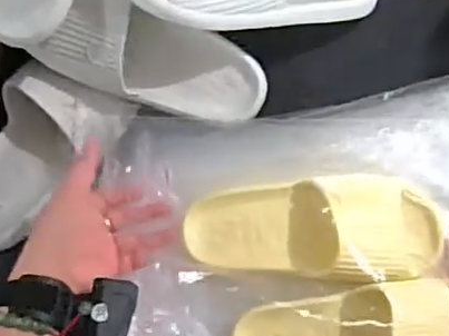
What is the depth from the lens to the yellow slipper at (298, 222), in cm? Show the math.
Edge pixels: (181, 228), (447, 228)
Real size parallel to the image plane ≈ 24.8 cm
Apparent size = 447 - 181 = 266 px
Focal length ≈ 650 px
Depth = focal length · real size / apparent size = 650 · 24.8 / 266 = 60.6 cm
